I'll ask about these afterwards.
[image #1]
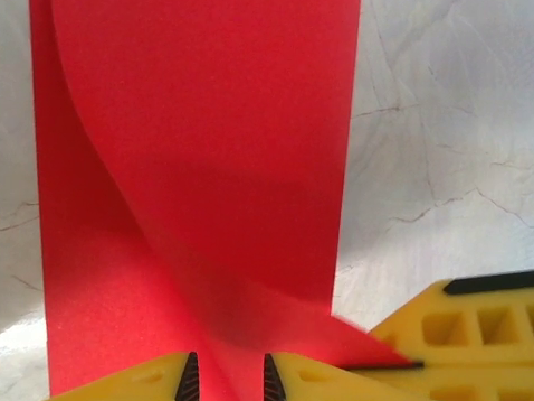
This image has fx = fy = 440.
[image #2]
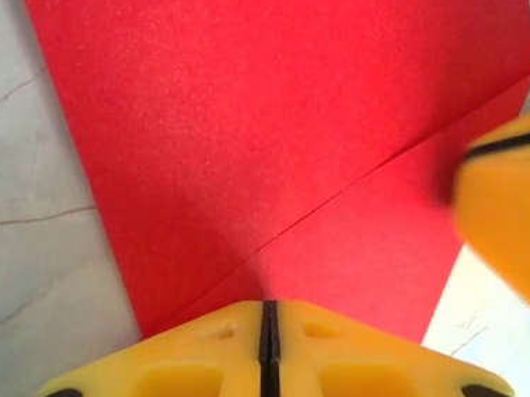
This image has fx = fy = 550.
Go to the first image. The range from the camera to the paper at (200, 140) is 0.119 m.
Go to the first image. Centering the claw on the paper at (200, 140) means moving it 0.008 m left and 0.037 m up.
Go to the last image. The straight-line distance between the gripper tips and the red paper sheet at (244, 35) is 0.049 m.
